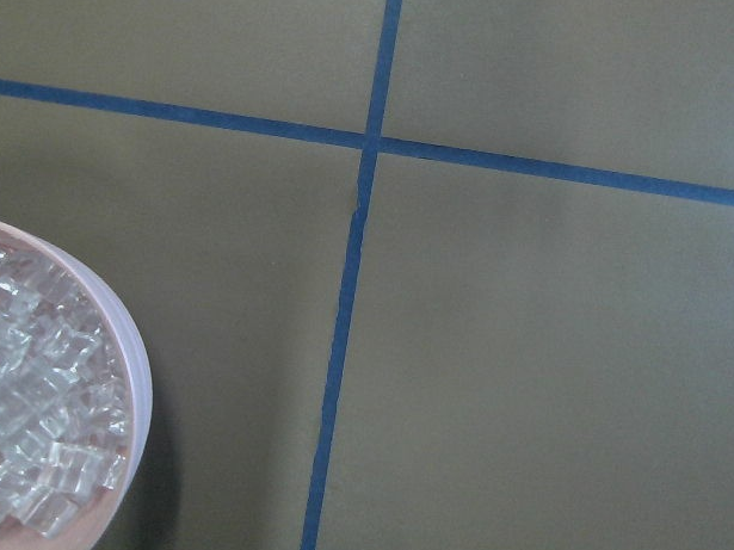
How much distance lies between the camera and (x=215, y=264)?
36.0 centimetres

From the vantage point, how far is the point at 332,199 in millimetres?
359

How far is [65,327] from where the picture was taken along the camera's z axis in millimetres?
307

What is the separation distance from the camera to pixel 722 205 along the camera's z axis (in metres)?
0.358

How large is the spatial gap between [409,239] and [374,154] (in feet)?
0.196

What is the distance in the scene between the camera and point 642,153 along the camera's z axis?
0.357 metres

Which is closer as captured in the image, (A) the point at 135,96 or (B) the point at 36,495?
(B) the point at 36,495

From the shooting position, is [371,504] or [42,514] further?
[371,504]

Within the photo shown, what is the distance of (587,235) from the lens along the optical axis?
0.359m

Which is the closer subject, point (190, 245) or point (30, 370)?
point (30, 370)

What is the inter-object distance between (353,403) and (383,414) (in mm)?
21

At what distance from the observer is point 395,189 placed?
1.175 ft

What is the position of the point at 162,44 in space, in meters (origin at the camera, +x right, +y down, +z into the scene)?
(-0.132, -0.149, 0.356)

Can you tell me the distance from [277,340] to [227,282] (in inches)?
1.98

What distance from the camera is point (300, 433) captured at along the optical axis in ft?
1.194

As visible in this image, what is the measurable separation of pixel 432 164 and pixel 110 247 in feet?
0.712

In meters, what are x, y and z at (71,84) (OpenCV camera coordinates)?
(-0.192, -0.124, 0.357)

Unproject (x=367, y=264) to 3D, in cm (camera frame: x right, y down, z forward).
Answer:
(0.0, -0.7, 36.0)

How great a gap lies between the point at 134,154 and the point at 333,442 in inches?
9.00

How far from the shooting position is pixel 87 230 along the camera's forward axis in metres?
0.359

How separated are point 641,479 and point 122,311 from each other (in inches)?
13.35
